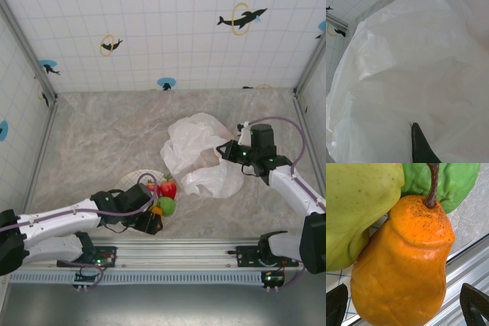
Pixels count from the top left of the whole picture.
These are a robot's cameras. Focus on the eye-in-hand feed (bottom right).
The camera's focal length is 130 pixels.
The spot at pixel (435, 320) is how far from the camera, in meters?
Somewhere near 0.180 meters.
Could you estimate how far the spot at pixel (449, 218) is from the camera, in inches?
The depth is 6.1 inches.
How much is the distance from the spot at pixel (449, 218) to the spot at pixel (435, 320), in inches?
It comes to 5.3 inches.
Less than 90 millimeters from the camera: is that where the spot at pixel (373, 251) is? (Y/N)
Y.
